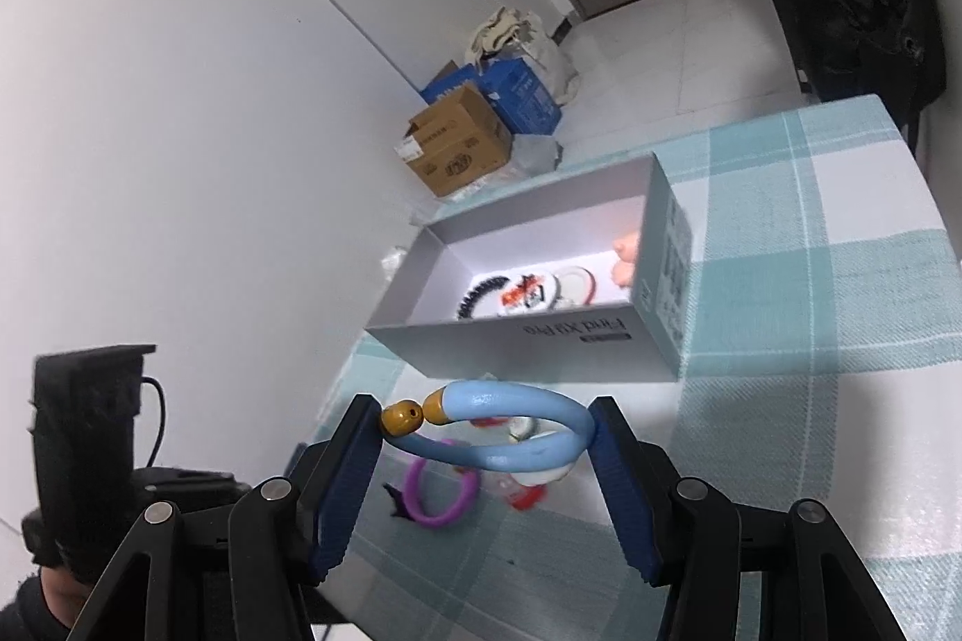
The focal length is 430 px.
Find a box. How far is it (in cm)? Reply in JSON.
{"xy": [457, 139], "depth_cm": 112.9}
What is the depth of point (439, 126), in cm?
111.3
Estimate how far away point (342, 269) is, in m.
1.130
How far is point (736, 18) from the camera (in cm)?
117.1
